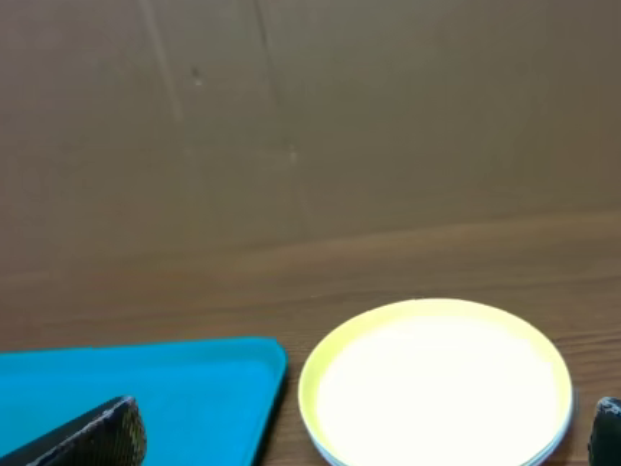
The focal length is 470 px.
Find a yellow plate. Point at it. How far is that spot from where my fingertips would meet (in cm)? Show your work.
Where the fingertips would meet: pixel (363, 422), depth: about 9.5 cm
Yellow plate: pixel (434, 383), depth: about 34.3 cm
Ahead = object depth - fingertip depth = 34.3 - 9.5 = 24.8 cm
Right of the fingertips: about 5.1 cm
Down from the fingertips: about 6.2 cm
Straight-line distance = sqrt(ahead^2 + right^2 + down^2) = sqrt(24.8^2 + 5.1^2 + 6.2^2) = 26.1 cm
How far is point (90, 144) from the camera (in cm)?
62.8
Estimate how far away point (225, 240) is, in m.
0.67
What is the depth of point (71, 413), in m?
0.39
